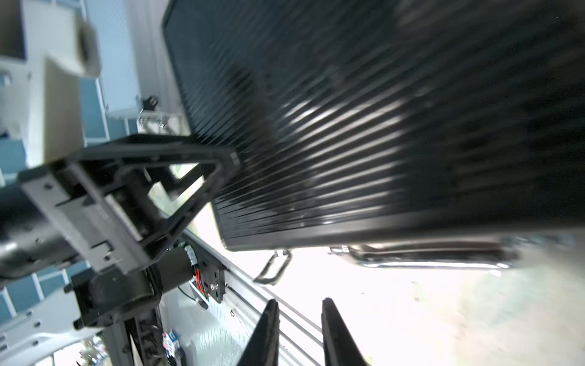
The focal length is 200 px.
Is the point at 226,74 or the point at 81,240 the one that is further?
the point at 226,74

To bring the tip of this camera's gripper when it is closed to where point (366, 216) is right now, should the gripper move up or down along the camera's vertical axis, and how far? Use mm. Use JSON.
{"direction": "up", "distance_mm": 37}

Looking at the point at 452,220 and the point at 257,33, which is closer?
the point at 452,220

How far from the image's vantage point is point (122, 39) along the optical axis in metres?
0.245

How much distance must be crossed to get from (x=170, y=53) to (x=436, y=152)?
0.211 metres

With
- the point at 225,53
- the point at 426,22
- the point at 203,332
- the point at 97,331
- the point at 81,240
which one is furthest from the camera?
the point at 203,332

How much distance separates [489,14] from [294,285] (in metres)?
0.227

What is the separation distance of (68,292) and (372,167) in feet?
1.214

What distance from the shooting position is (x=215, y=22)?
0.451 feet

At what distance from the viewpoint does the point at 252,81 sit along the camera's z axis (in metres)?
0.128

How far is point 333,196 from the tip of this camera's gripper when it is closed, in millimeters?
52

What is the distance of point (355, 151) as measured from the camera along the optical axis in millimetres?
97

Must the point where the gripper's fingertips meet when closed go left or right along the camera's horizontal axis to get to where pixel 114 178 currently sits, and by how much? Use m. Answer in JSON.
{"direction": "left", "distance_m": 0.093}

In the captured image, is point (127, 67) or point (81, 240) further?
point (127, 67)

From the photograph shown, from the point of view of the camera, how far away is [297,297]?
223 mm

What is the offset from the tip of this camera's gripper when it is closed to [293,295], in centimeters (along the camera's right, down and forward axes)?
(0.1, 6.2, 13.1)

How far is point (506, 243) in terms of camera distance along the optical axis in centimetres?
11.1

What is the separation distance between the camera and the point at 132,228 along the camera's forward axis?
0.380ft

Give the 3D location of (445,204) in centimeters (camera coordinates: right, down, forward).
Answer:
(6.2, 0.7, 8.3)

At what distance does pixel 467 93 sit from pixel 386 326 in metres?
0.162

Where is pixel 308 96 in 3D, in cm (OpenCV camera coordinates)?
(0.8, -4.3, 10.6)

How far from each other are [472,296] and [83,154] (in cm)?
22.7

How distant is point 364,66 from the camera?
88 mm

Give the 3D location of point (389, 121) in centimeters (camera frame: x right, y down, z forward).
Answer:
(4.1, -2.6, 8.7)

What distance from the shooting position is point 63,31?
3.82 inches

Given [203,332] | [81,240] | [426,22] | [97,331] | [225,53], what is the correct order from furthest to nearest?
[203,332]
[97,331]
[225,53]
[81,240]
[426,22]

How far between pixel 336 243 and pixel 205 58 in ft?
0.498
